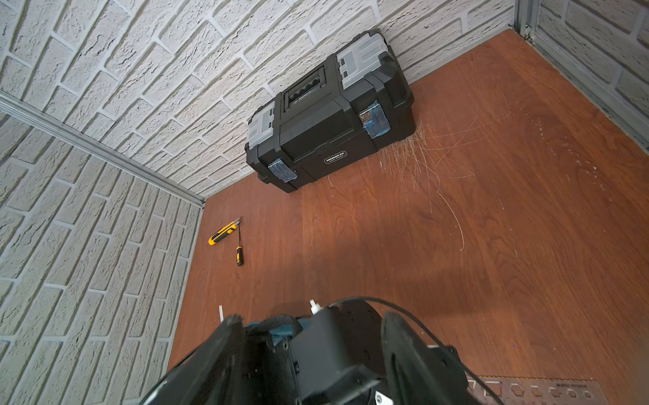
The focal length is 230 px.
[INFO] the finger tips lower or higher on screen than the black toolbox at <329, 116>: Lower.
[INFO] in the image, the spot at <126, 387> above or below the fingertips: Below.
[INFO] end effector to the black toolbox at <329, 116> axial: 43.0 centimetres.
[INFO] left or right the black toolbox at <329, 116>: Right.
